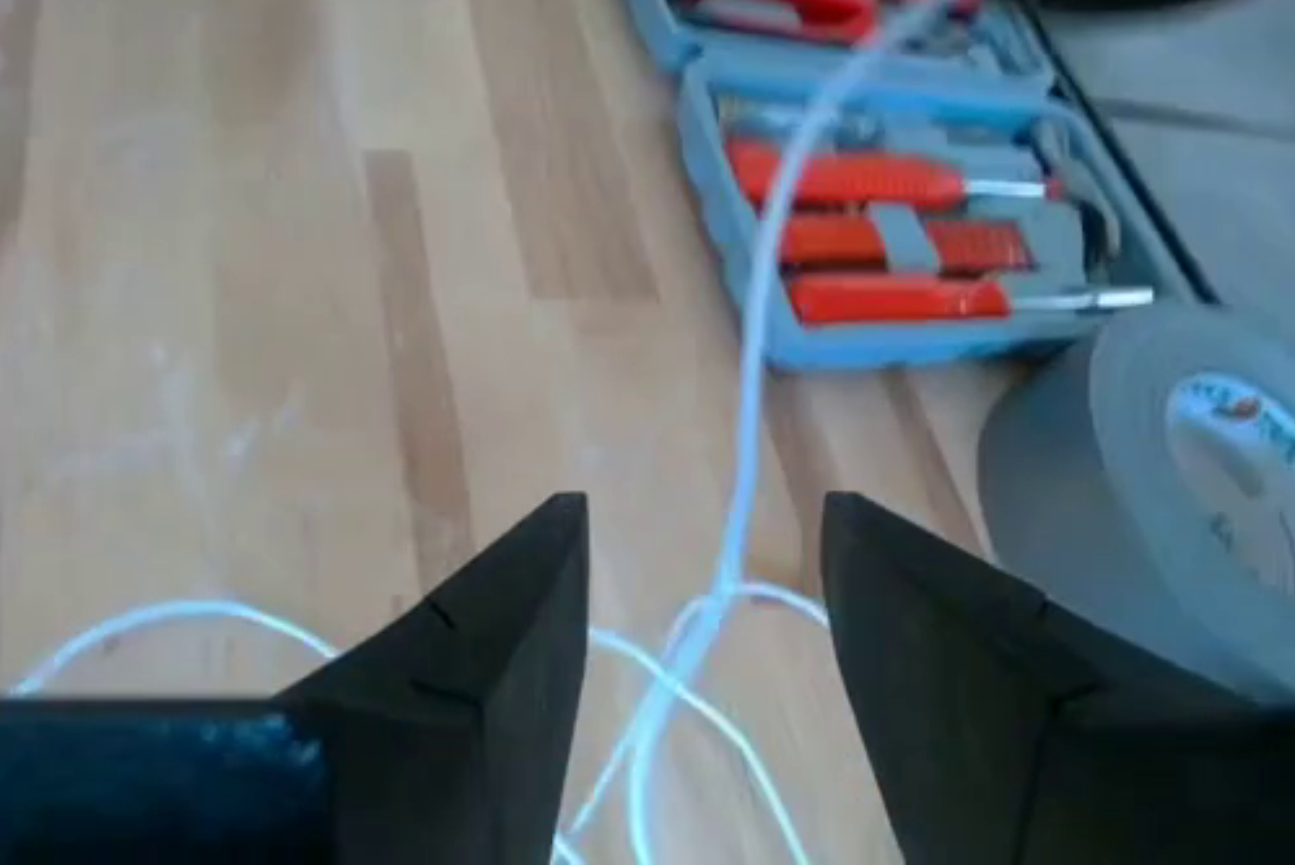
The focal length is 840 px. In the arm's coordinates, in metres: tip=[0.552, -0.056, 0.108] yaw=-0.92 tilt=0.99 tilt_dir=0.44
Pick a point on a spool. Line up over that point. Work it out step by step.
Spool: at (1226, 551)
Where the gripper would land: (535, 722)
Offset right in the image ≈ 0.184 m
Offset up in the image ≈ 0.047 m
Image right, in the arm's axes = (cos(yaw), sin(yaw)) = (cos(-0.92), sin(-0.92)) = (0.606, -0.796)
Image up, in the arm's axes = (-sin(yaw), cos(yaw)) = (0.796, 0.606)
Move = offset right · image right + offset up · image up = 0.184 · (0.606, -0.796) + 0.047 · (0.796, 0.606) = (0.149, -0.118) m
New position = tip + move = (0.552, -0.056) + (0.149, -0.118) = (0.701, -0.174) m
Length of the move = √(0.149² + (-0.118)²) = 0.190 m
Lined up before the move (within 0.02 m)? 0.190 ≥ 0.02, so no
